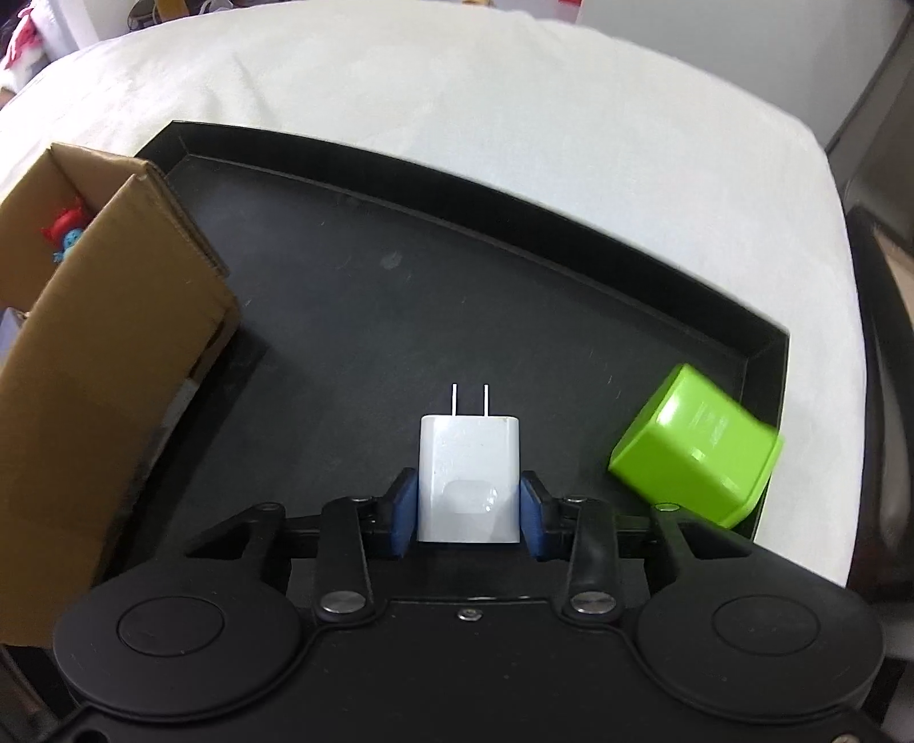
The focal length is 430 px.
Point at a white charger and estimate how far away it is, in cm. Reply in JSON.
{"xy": [467, 474], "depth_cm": 13.1}
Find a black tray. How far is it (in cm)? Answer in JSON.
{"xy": [399, 296], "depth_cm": 19.7}
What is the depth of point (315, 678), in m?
0.041
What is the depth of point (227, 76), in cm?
29.5
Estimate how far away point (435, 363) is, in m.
0.186
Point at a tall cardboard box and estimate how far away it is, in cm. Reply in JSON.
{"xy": [108, 320], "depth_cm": 10.2}
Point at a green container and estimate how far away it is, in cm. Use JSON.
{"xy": [697, 446], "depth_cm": 12.7}
